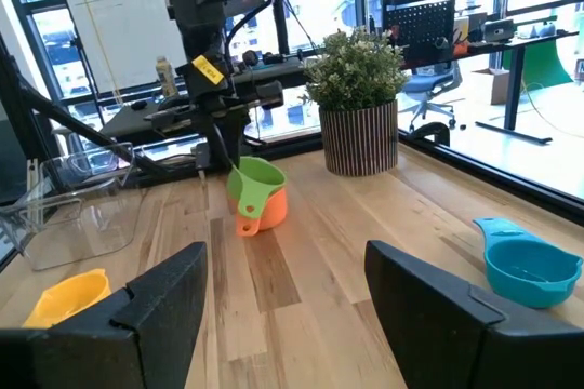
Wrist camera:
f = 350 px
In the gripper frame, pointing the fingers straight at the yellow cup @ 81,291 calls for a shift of 20 cm to the left and 18 cm down.
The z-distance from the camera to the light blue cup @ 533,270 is 31 cm.
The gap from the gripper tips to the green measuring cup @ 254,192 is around 33 cm.
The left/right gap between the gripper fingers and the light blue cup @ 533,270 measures 24 cm to the right.
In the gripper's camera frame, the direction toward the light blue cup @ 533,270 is down.
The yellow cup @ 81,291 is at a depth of 38 cm.
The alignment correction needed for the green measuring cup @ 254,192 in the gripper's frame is 1 cm to the left and 9 cm down.
